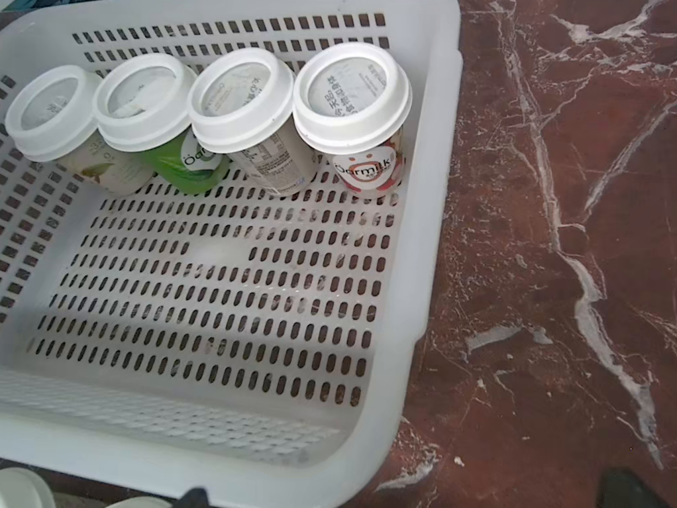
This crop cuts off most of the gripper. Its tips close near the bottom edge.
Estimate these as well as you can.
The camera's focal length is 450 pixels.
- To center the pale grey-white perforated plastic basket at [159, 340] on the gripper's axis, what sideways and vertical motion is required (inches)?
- 6.7 in left and 4.3 in down
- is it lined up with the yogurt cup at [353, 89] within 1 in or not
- no
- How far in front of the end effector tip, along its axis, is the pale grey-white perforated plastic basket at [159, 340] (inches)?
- 7.1 in
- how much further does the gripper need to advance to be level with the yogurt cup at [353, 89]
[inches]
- 8.7 in
